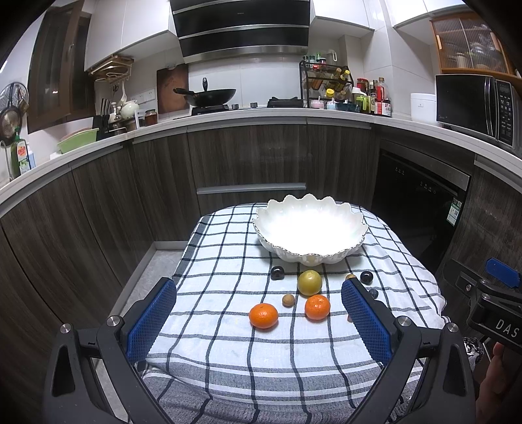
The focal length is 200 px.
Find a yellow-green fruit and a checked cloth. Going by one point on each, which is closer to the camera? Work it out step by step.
Yellow-green fruit: at (309, 281), depth ≈ 33.9 cm
Checked cloth: at (212, 368), depth ≈ 22.6 cm
Compare the depths: 22.6 < 33.9
Closer: checked cloth
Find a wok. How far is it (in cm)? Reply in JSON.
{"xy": [214, 98], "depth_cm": 96.5}
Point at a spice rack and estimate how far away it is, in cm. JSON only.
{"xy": [309, 69], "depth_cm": 97.3}
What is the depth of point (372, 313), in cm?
7.1
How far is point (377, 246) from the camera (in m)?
0.444
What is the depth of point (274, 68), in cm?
112.8
